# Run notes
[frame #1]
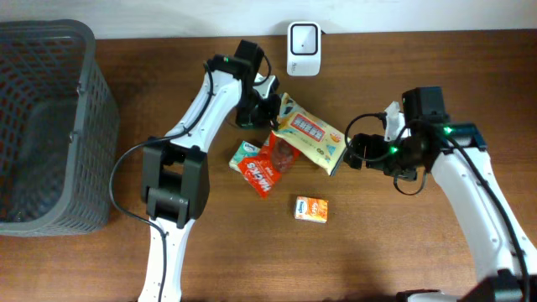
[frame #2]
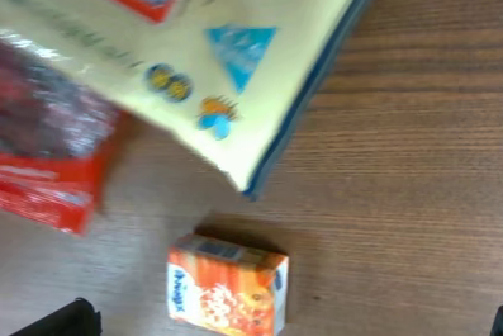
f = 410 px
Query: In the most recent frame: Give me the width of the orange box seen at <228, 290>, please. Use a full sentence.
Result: To fit around the orange box seen at <228, 290>, the fingers should spread 3.1 in.
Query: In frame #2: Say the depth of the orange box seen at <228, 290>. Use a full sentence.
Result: Judging by eye, the orange box seen at <228, 290> is 9.5 in from the camera.
